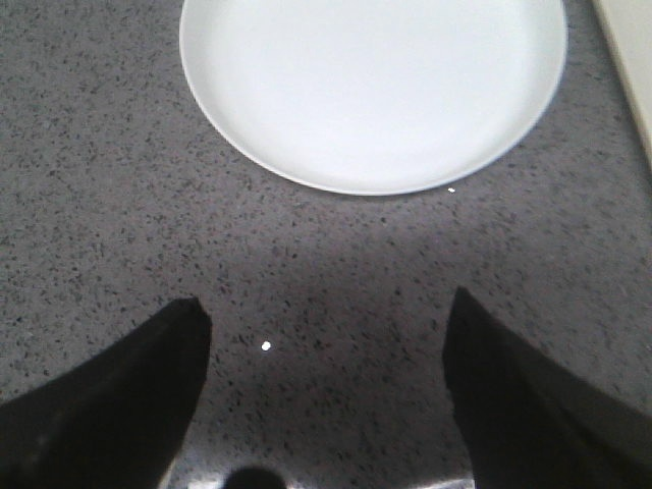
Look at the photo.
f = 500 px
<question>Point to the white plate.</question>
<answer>(371, 92)</answer>
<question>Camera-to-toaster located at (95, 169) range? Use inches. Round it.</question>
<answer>No toaster in view.</answer>
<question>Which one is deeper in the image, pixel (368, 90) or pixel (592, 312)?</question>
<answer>pixel (368, 90)</answer>
